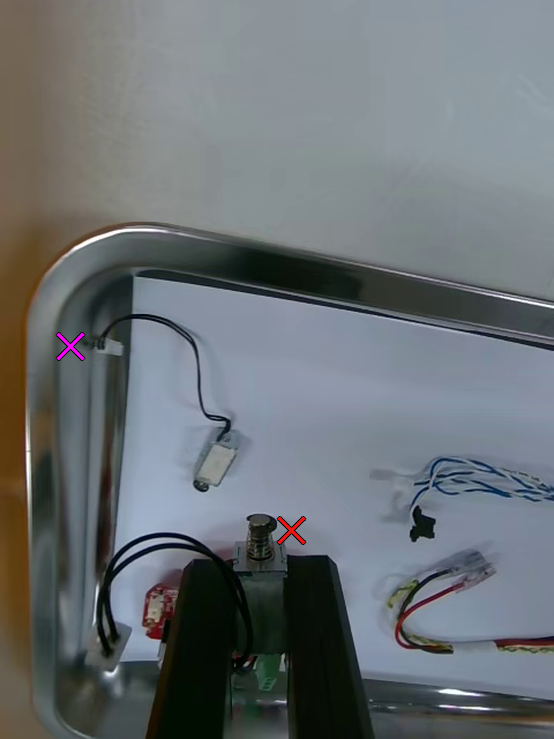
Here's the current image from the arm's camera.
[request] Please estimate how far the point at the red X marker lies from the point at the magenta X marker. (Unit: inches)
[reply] 5.0 inches.
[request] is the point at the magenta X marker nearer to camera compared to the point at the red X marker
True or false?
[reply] True.
